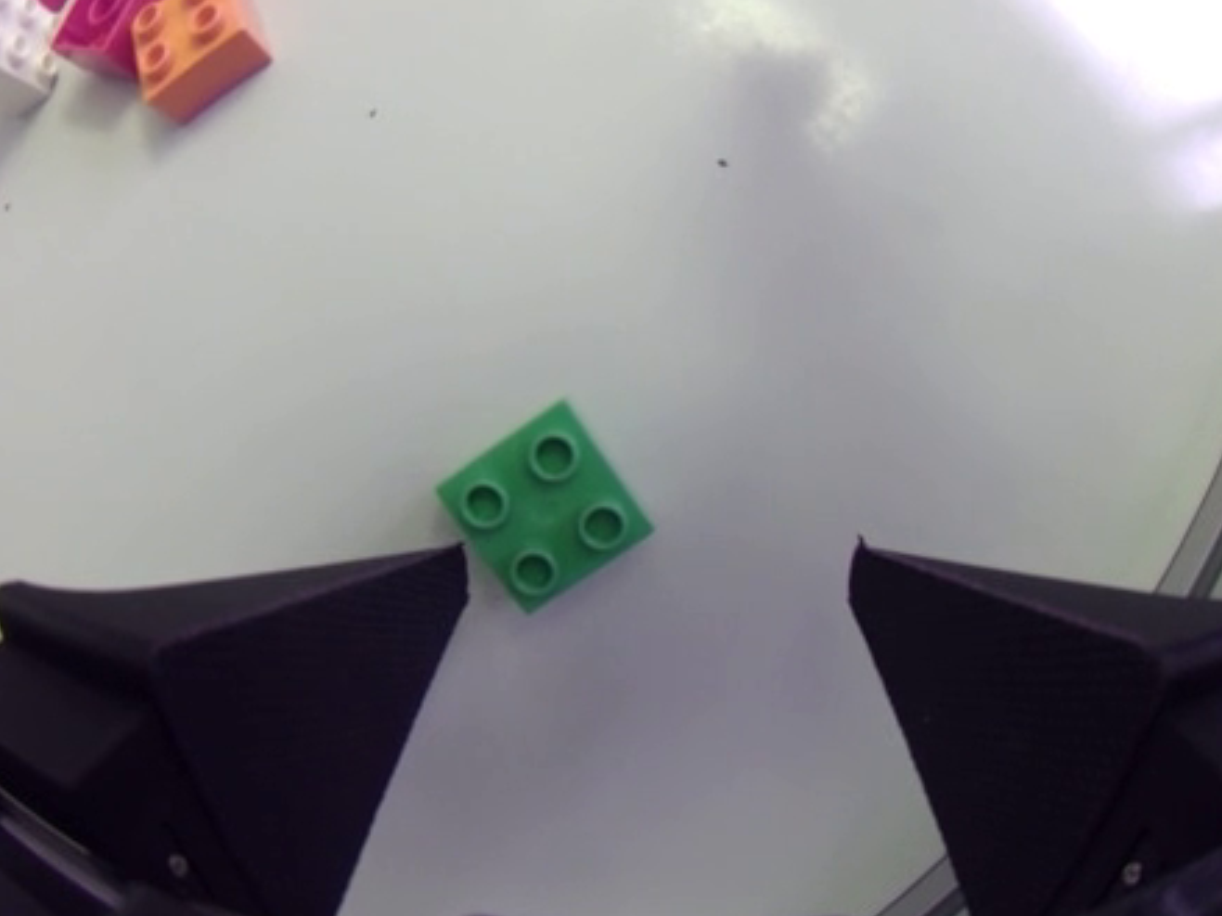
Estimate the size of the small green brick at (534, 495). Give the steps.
True size ≈ 3.0 cm
Edges: (498, 443), (588, 573)
Size in pixels = √((588 - 498)² + (573 - 443)²) = 158 px
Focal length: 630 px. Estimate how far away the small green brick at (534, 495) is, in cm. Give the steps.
Depth = focal length × true size / size in pixels = 630 × 3.0 / 158 = 12.0 cm
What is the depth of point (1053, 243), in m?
0.150
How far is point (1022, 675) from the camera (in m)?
0.061
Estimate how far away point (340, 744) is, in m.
0.069
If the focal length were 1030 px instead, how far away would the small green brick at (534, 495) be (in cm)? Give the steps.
Depth = focal length × true size / size in pixels = 1030 × 3.0 / 158 = 19.6 cm
